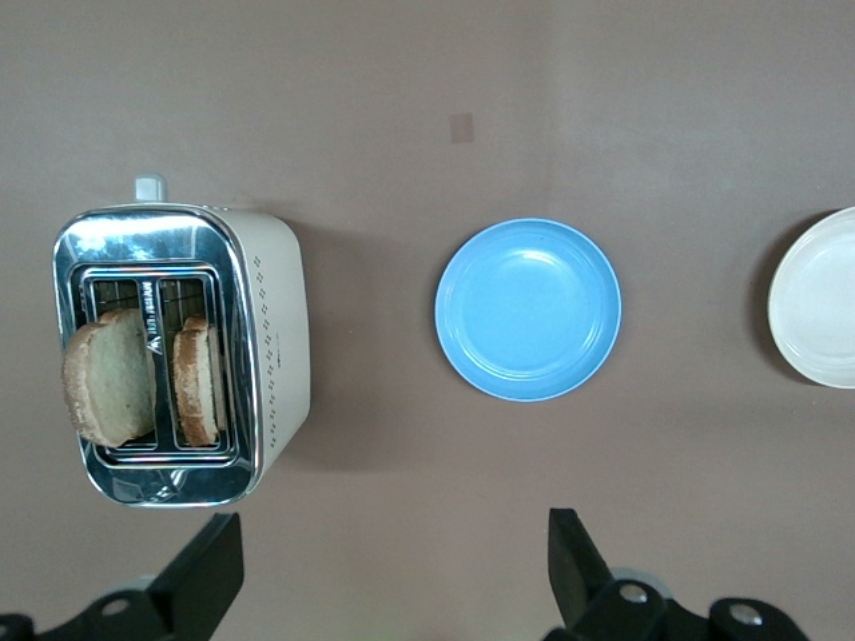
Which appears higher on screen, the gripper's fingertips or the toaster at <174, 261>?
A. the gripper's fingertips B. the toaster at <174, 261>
B
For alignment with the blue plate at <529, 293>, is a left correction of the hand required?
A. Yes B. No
B
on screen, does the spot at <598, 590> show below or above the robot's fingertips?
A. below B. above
A
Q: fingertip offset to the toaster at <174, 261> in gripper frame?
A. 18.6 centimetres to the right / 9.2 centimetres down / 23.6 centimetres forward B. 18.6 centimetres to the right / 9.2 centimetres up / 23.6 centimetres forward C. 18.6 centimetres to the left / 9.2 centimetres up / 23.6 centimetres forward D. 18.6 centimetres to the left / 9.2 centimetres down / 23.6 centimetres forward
C
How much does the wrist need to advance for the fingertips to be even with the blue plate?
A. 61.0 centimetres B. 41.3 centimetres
B
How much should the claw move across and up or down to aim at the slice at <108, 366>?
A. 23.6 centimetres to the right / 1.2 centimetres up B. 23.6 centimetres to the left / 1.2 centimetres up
B
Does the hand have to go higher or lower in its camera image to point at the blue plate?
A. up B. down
A
